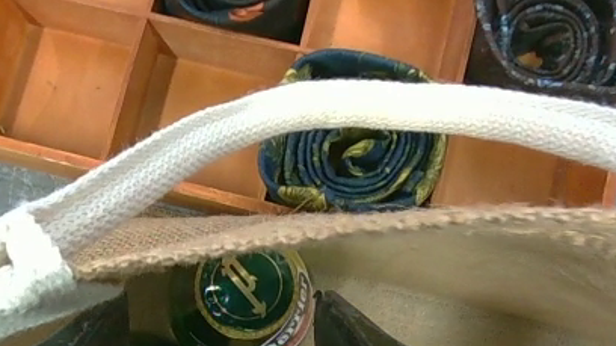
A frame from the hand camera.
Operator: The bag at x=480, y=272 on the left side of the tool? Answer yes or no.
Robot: No
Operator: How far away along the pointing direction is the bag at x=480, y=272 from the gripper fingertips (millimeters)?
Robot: About 75 millimeters
